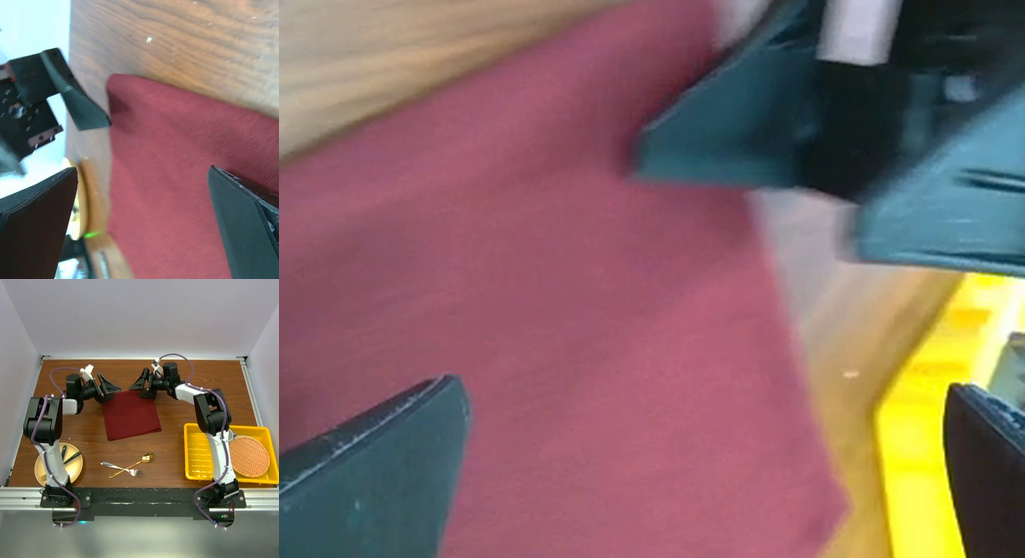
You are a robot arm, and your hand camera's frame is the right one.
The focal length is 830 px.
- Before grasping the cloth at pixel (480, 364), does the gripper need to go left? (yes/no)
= yes
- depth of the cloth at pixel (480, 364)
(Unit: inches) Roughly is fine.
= 8
